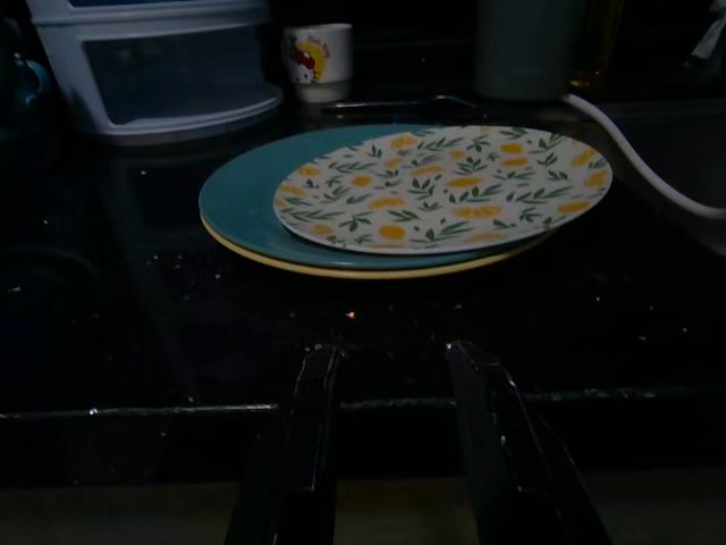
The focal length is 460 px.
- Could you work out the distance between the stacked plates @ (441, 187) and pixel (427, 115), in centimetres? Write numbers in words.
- twenty-six centimetres
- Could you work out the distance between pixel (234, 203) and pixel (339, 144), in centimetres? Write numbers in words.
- twelve centimetres
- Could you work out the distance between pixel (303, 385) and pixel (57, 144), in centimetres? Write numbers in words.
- forty-four centimetres
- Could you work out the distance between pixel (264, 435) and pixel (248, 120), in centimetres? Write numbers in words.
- forty-seven centimetres
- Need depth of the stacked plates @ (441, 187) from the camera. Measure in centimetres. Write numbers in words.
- twenty-nine centimetres
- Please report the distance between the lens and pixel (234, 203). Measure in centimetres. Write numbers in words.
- twenty-eight centimetres
